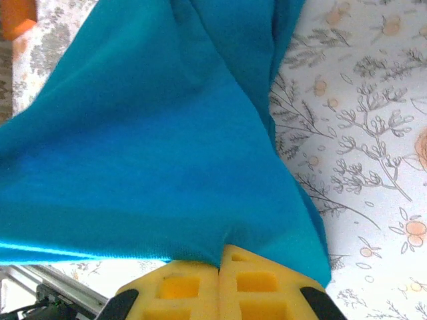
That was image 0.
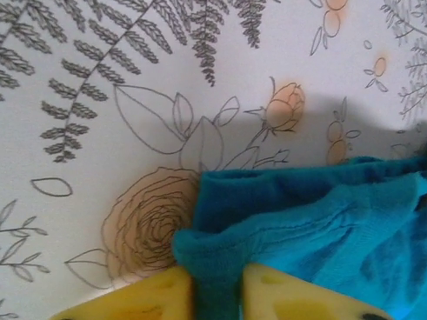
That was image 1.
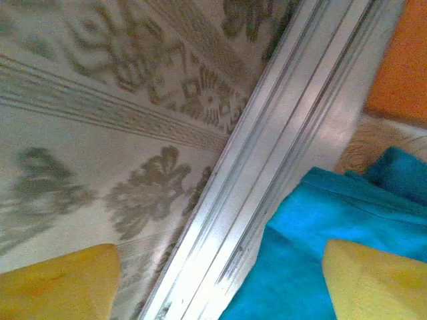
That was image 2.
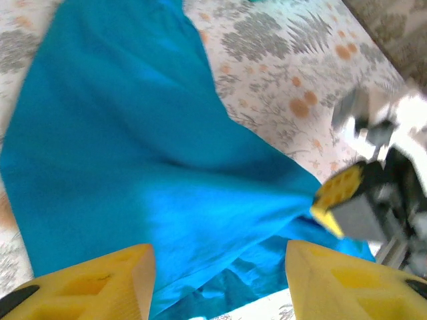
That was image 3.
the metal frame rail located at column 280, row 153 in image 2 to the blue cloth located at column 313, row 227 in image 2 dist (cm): 5
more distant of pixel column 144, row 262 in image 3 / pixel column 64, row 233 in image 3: pixel column 64, row 233 in image 3
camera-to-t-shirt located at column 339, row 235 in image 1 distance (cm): 12
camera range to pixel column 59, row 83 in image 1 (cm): 7
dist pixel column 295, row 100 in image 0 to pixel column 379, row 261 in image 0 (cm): 16
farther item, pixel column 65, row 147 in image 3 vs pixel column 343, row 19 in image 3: pixel column 343, row 19 in image 3
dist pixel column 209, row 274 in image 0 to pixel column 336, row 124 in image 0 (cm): 20
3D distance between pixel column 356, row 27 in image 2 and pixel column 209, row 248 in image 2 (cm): 17
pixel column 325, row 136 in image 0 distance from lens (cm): 24
